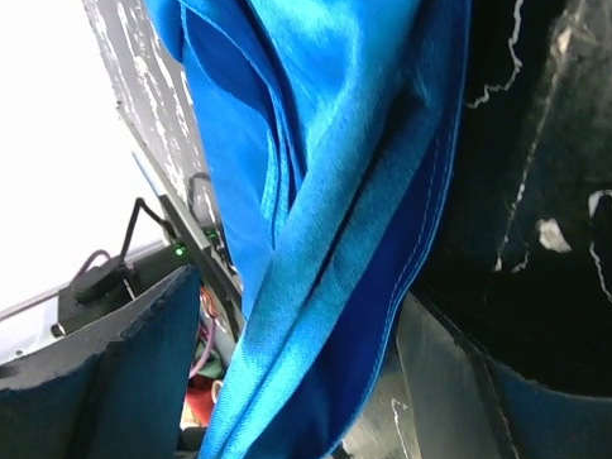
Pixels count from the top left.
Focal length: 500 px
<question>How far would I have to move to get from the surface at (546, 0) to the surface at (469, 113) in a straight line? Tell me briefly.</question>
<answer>It's about 2.7 centimeters.</answer>
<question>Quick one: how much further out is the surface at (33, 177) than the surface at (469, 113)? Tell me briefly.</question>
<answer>That's about 62.4 centimeters.</answer>
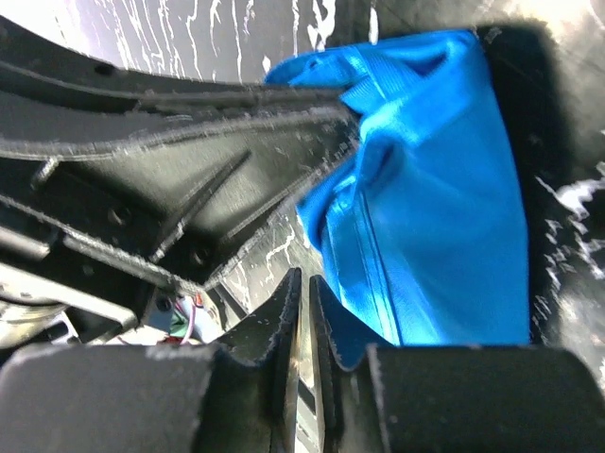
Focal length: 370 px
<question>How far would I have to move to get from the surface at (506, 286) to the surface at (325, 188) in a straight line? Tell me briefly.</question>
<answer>It's about 5.8 centimeters.</answer>
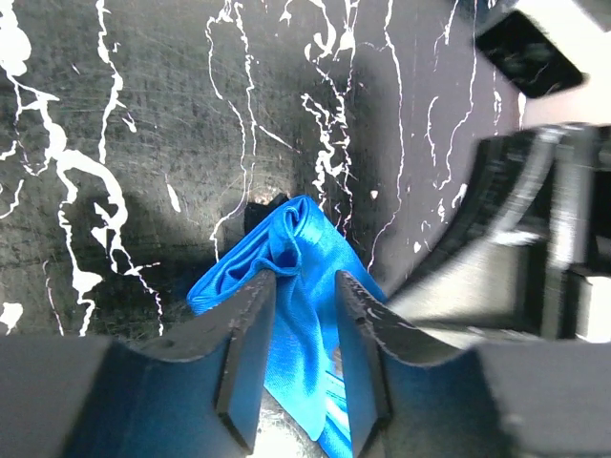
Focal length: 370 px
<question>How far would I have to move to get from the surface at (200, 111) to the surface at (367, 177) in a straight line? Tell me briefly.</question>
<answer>It's about 8.9 centimeters.</answer>
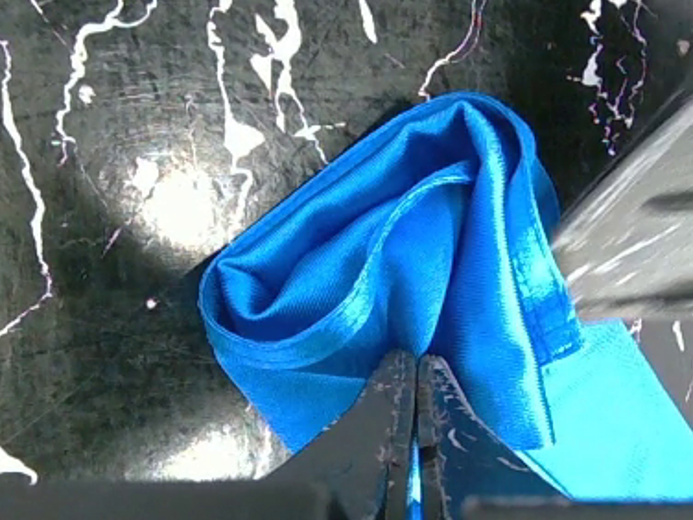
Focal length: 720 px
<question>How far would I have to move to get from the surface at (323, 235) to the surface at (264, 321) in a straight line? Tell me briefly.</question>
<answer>It's about 2.3 centimeters.</answer>
